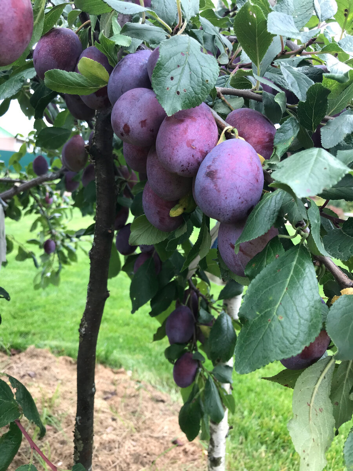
- Is the surface at (x=308, y=162) in front of the surface at (x=163, y=205), as seen from the camera?
- yes
- Which object, the surface at (x=208, y=131) or the surface at (x=274, y=337), has more distance to the camera?
- the surface at (x=208, y=131)
- Can you tell how far the green leaf @ (x=278, y=311) is from the camera?
- 29.6 cm
- Tell me the distance from the viewpoint to the ripe purple plum @ (x=230, y=181).
- 31.1 cm
- How far would I have to move to get from the surface at (x=163, y=205) to the green leaf @ (x=278, y=311) in a straight line?
- 13.6 cm
